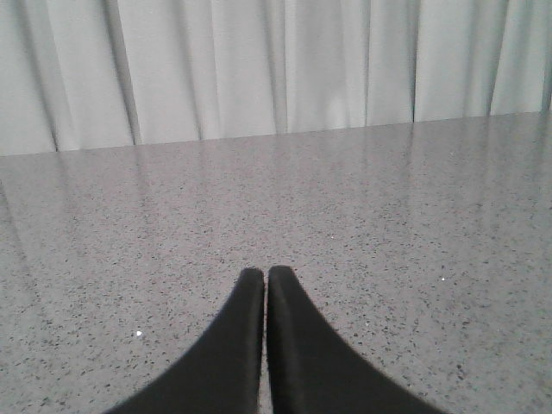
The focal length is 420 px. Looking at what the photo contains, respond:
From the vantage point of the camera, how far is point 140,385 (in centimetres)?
24.8

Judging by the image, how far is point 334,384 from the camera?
0.07 meters

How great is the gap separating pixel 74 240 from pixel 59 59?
1.281 ft

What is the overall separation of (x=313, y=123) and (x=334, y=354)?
0.72 meters

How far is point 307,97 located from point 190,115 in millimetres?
209

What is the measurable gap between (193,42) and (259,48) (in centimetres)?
11.1

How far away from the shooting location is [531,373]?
23.7 cm

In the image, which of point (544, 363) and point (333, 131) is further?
point (333, 131)

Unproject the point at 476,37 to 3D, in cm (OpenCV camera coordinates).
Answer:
(36.7, -25.9, 74.6)

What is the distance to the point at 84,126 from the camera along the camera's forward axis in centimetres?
73.4

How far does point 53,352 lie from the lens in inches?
10.92

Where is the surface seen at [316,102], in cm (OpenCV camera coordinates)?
(9.2, -15.1, 76.1)

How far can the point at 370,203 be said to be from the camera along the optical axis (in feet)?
1.51

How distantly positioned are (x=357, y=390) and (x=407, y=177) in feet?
1.62

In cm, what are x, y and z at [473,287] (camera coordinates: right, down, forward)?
(15.1, 7.4, 31.2)

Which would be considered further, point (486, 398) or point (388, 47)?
point (388, 47)

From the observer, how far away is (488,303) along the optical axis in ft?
0.97

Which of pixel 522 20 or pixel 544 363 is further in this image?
pixel 522 20

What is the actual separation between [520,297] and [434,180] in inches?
9.06

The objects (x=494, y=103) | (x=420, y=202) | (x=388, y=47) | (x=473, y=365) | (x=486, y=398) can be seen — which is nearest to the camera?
(x=486, y=398)

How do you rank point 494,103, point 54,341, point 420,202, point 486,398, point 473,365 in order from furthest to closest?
1. point 494,103
2. point 420,202
3. point 54,341
4. point 473,365
5. point 486,398

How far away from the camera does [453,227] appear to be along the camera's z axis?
398mm

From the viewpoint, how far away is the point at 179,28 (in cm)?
70.4
